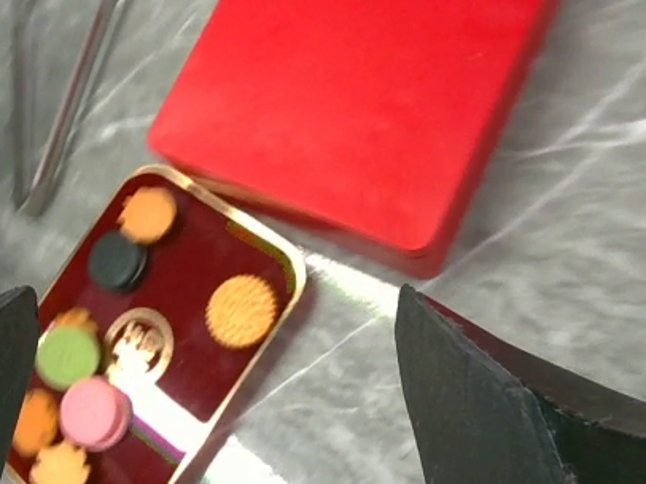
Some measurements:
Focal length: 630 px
Still short of the pink cookie at pixel (93, 408) after the jaws advance 5.3 cm straight ahead?
Answer:
yes
How far away from the viewer does the orange flower cookie at pixel (58, 475) sit? Answer in cm.
Answer:
42.2
does the gripper need to shift right to line up with the orange flower cookie at pixel (58, 475)
Answer:
no
How far do I need to slide sideways to line up with the pink cookie at pixel (93, 408)? Answer in cm.
Answer:
left: 9.3
